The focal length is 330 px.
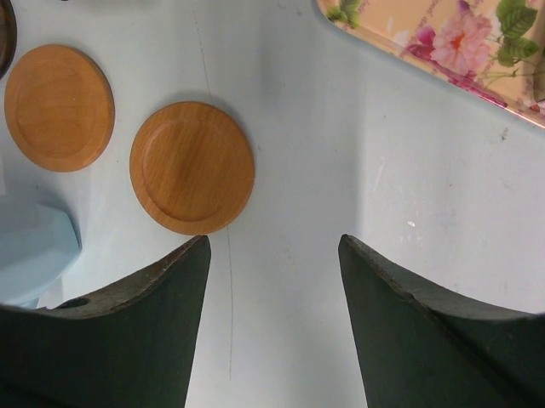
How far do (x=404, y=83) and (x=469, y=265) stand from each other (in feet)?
0.380

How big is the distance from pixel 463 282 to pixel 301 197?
112 millimetres

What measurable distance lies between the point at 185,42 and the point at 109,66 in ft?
0.196

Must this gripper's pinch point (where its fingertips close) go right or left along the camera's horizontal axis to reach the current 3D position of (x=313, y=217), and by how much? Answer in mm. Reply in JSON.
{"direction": "right", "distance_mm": 25}

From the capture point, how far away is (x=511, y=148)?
0.610 feet

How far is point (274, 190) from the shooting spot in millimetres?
218

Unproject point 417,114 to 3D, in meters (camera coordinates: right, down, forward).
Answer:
(0.083, -0.054, 0.194)

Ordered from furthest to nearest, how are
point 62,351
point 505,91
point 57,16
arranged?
point 57,16
point 505,91
point 62,351

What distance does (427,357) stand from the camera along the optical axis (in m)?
0.064

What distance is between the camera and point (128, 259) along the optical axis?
249mm

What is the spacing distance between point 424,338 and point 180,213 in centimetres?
19.1

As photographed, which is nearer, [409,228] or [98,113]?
[409,228]

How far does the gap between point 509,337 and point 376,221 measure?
0.540ft

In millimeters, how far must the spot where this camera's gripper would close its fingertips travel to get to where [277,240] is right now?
74

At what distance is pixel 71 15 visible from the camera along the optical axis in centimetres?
23.2

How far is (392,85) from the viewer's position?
0.194m

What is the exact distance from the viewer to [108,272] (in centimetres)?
25.5

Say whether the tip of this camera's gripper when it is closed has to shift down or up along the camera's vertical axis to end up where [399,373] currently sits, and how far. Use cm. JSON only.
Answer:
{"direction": "down", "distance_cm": 2.3}

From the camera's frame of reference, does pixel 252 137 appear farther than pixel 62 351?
Yes

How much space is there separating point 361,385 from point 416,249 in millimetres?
102

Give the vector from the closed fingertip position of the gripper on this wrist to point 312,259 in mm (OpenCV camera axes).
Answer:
(25, 18, 70)

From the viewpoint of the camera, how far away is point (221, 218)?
0.729ft

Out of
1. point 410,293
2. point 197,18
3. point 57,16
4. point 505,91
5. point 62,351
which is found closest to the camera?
point 62,351

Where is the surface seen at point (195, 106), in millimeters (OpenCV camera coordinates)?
(-52, -65, 215)

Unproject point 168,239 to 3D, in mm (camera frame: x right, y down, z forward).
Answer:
(-78, 24, 240)

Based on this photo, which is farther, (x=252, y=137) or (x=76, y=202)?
(x=76, y=202)

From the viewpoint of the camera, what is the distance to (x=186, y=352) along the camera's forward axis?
0.370ft
